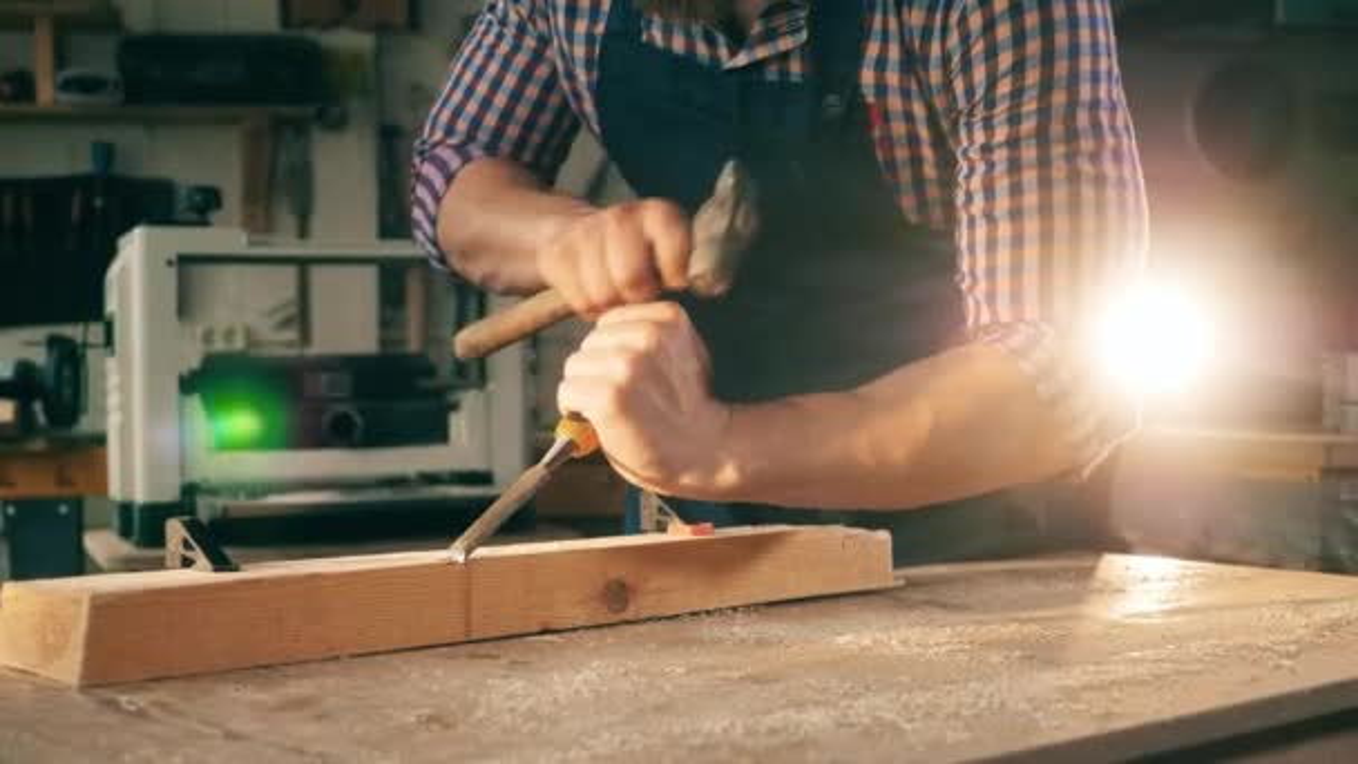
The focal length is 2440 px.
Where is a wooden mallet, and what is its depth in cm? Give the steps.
Pixel: (704, 269)
Endpoints: (456, 354), (758, 215)
Apparent size = sqrt((758 - 456)^2 + (354 - 215)^2) = 332 px
Actual size: about 25.4 cm
Distance from the camera = focal length * actual size / apparent size = 2440 * 25.4 / 332 = 186.7 cm
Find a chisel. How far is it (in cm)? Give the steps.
Pixel: (528, 483)
Endpoints: (452, 557), (588, 423)
Apparent size = sqrt((588 - 452)^2 + (557 - 423)^2) = 191 px
Actual size: about 16.0 cm
Distance from the camera = focal length * actual size / apparent size = 2440 * 16.0 / 191 = 204.4 cm
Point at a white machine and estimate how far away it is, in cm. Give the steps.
Pixel: (298, 380)
Endpoints: (110, 363), (526, 407)
Apparent size = sqrt((526 - 110)^2 + (407 - 363)^2) = 418 px
Actual size: about 59.6 cm
Distance from the camera = focal length * actual size / apparent size = 2440 * 59.6 / 418 = 347.9 cm
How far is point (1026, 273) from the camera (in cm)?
215.5
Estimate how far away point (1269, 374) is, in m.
4.98
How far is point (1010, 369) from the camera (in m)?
2.10
